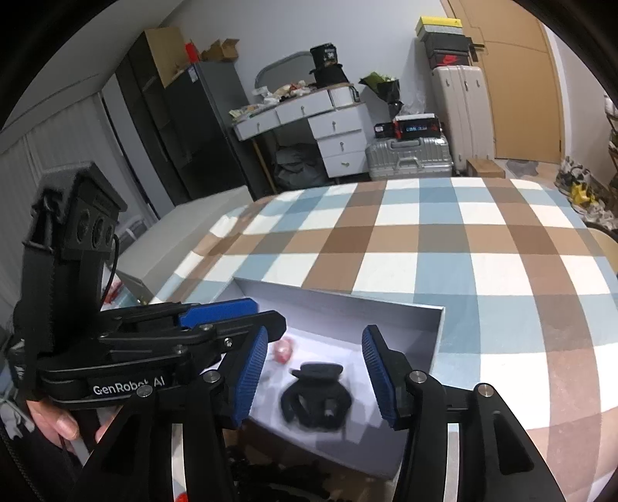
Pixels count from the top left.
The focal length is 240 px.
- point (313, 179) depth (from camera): 69 in
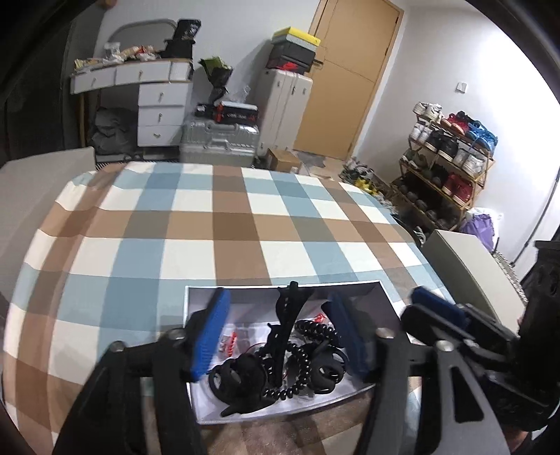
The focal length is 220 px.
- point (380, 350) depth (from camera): 3 in
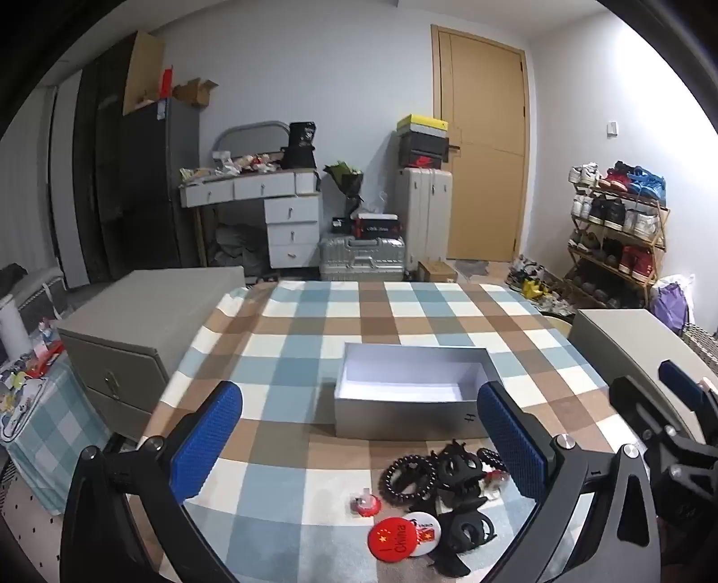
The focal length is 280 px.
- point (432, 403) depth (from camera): 10 in
